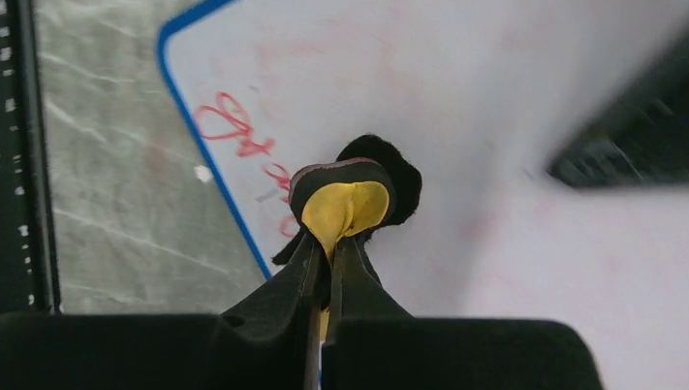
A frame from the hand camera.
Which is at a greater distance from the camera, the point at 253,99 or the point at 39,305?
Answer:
The point at 39,305.
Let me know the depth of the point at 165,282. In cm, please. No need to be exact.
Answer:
23 centimeters.
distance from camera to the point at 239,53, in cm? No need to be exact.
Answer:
17 centimeters.
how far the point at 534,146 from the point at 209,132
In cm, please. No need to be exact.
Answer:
15 centimeters.
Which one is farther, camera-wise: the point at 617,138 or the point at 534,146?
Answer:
The point at 534,146.
